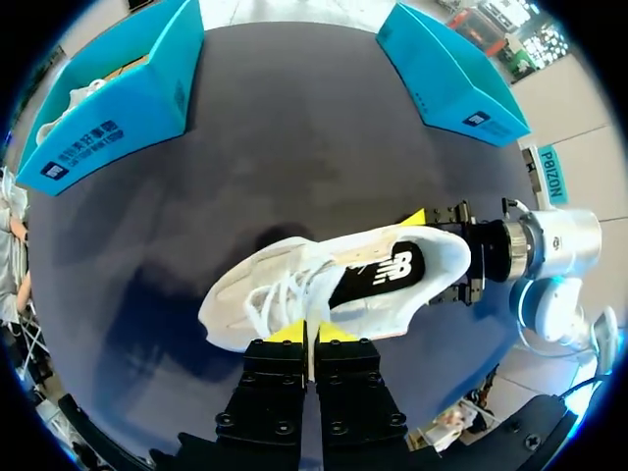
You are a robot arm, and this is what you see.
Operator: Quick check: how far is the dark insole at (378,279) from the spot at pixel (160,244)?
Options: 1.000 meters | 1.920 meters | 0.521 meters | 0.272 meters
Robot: 0.272 meters
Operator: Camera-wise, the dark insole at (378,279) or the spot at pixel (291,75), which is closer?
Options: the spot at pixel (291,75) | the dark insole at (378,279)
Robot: the dark insole at (378,279)
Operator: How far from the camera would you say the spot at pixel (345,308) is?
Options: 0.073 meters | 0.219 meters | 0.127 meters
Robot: 0.219 meters
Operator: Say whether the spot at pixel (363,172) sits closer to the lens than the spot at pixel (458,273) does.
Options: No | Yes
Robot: No
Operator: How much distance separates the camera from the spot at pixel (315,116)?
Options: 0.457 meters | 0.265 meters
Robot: 0.265 meters
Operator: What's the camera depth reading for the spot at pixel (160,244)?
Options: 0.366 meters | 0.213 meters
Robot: 0.213 meters
